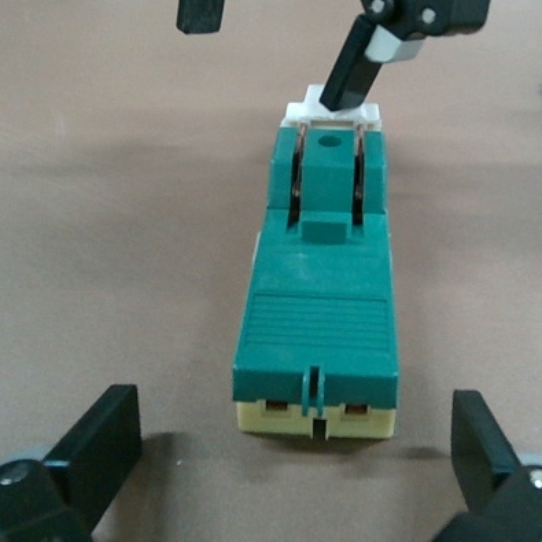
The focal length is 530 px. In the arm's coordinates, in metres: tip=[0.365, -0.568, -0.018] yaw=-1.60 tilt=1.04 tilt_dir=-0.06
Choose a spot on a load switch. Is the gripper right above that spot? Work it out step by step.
Load switch: pixel (320, 283)
Spot straight below the gripper: (294, 419)
Offset right in the picture ≈ 0.008 m
Offset up in the picture ≈ 0.020 m
Picture right, in the arm's axes = (cos(yaw), sin(yaw)) = (cos(-1.60), sin(-1.60)) = (-0.029, -1.000)
Picture up, in the arm's axes = (-sin(yaw), cos(yaw)) = (1.000, -0.029)
Move = offset right × picture right + offset up × picture up = 0.008 × (-0.029, -1.000) + 0.020 × (1.000, -0.029) = (0.020, -0.009) m
Target = tip + move = (0.365, -0.568) + (0.020, -0.009) = (0.385, -0.577) m
Distance to move = √(0.020² + (-0.009)²) = 0.022 m
Lined up (within 0.02 m)? 0.022 ≥ 0.02, so no
